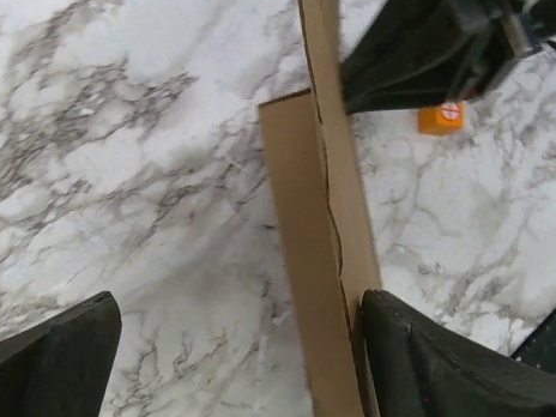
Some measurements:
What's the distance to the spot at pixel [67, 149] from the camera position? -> 35.1 cm
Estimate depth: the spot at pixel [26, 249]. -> 33.3 cm
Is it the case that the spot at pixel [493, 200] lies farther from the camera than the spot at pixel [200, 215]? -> Yes
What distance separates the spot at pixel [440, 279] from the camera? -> 43.7 cm
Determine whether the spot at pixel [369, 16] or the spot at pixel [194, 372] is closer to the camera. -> The spot at pixel [194, 372]
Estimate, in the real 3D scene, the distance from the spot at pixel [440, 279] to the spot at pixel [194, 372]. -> 23.8 cm
